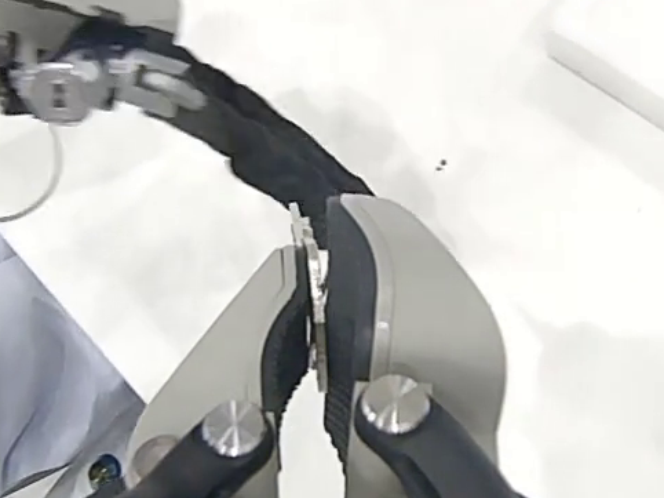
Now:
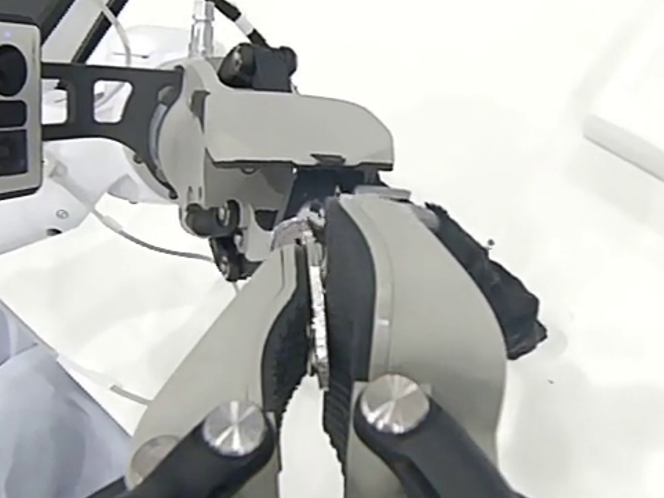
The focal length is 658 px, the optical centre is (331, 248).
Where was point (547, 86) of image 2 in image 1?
[515, 1]
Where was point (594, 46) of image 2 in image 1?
out of view
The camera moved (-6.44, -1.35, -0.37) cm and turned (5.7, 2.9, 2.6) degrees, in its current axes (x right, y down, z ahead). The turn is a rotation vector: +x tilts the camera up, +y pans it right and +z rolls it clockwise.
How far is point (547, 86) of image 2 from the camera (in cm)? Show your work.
Same point in image 1: (515, 1)
Lens distortion: small
With the camera's turn undone = (515, 1) rotated by (-5.7, -2.9, -2.6) degrees = (465, 69)
Parallax in x = 465 - 547 = -82 px
Pixels from centre = 465 - 331 = 134 px
Depth = (focal length * move right - pixels from centre * move ahead) / parallax = (658 * (-6.44) - 134 * (-0.37)) / (-82) = (-4237.52 - (-49.58)) / (-82) = -4187.94 / (-82) = 51.1 cm
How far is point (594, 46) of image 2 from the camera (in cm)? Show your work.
Same point in image 1: out of view, so can't triangulate
Depth ≈ 50.3 cm
